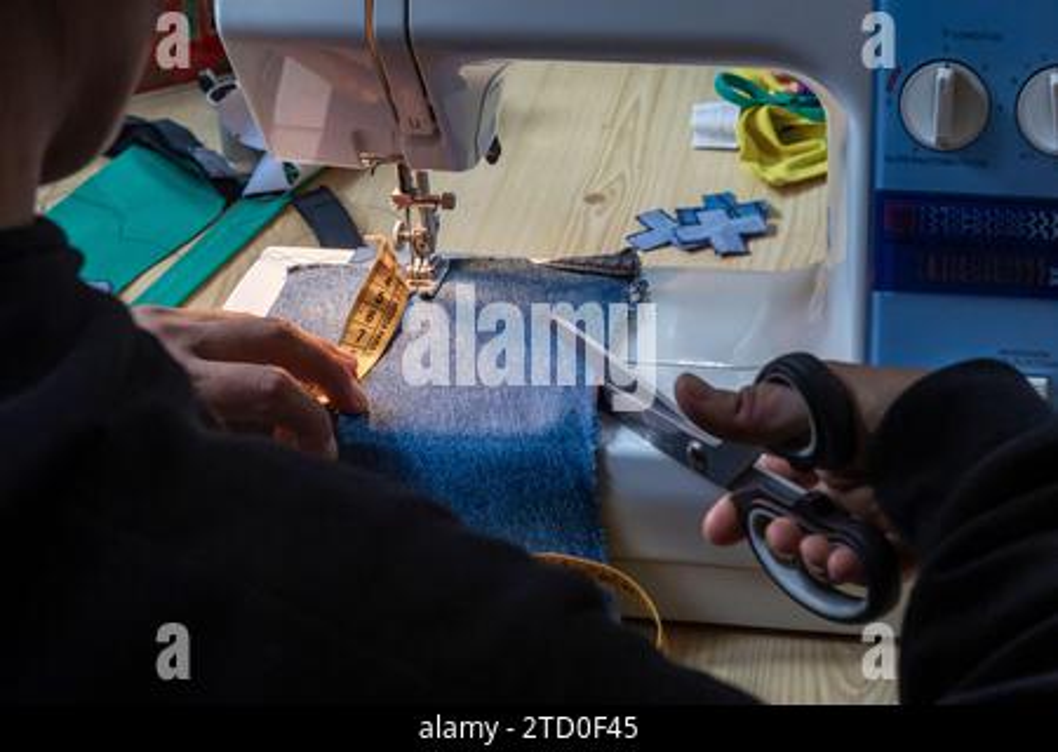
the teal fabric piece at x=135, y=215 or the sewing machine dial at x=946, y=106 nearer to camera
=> The sewing machine dial
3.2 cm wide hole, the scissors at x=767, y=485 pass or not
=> No
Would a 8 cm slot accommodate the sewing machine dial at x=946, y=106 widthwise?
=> Yes
